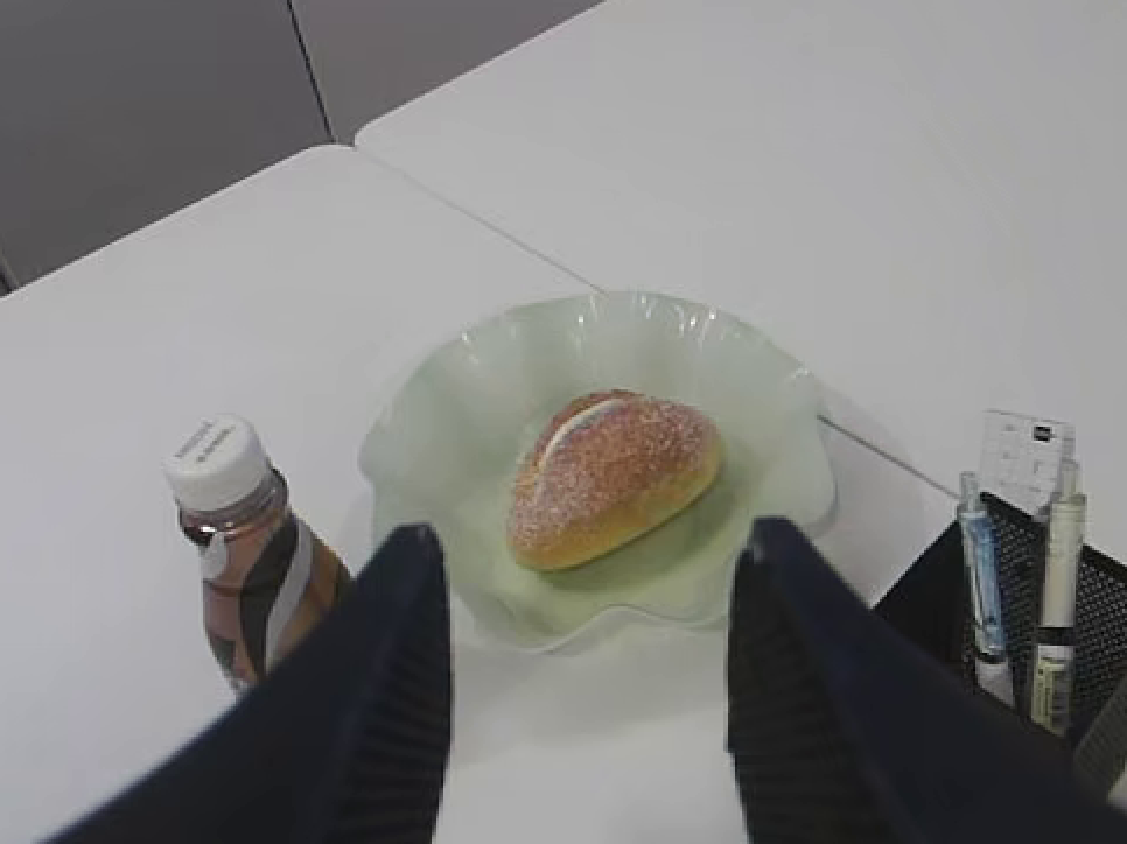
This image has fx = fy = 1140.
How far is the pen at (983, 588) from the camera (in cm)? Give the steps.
Real size ≈ 7.8 cm
Opposite edges: (970, 473), (996, 698)
Size in the image = √((996 − 970)² + (698 − 473)²) = 226 px
Distance from the camera = focal length × real size / size in the image = 1140 × 7.8 / 226 = 39.3 cm
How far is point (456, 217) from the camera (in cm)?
79.5
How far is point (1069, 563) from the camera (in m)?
0.372
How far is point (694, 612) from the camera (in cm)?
50.6
